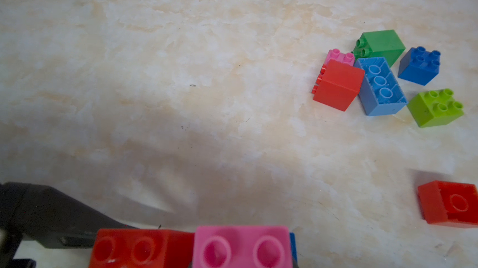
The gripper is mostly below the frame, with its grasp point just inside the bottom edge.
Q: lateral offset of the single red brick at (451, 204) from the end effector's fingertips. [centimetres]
It's 17.1 centimetres to the right.

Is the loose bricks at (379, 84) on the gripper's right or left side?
right

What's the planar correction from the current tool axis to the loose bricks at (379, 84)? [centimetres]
Move 14.9 centimetres to the right and 5.5 centimetres up.

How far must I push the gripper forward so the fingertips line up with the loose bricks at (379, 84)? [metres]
0.153 metres from the fingertips.

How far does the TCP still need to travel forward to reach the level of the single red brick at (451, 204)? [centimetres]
5.8 centimetres forward.

